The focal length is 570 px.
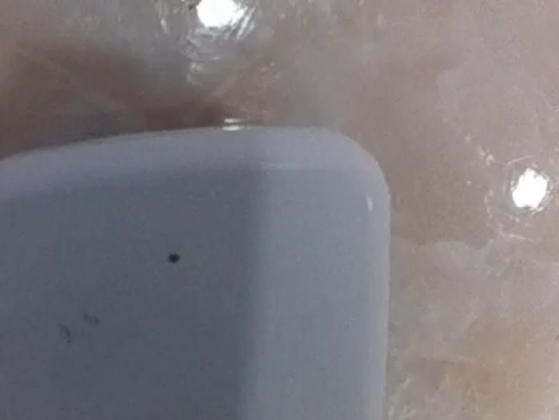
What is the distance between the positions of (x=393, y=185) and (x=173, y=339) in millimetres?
43

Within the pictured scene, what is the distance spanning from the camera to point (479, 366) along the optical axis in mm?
98

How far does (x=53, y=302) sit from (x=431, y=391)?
0.225ft

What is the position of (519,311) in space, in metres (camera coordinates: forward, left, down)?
(0.098, -0.045, 0.018)

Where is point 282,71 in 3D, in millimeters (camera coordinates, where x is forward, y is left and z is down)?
(81, -1, -20)

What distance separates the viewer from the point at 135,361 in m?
0.06

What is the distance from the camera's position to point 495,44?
3.44 inches

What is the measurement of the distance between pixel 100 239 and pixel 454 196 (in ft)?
0.19

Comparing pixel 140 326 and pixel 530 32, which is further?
pixel 530 32

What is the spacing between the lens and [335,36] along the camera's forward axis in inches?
3.22

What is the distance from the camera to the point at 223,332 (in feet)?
0.21

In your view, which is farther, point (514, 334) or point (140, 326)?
point (514, 334)

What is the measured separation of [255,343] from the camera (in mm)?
65

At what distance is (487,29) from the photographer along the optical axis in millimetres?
87

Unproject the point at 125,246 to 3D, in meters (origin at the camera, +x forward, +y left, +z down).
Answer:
(0.061, 0.017, 0.004)

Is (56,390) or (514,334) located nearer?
(56,390)

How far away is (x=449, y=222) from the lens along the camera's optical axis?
0.299ft

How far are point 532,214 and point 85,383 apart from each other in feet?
0.26

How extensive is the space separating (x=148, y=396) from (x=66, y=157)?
0.098 feet

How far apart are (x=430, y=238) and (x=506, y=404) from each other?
0.04 m

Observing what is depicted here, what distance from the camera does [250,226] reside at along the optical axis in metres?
0.06
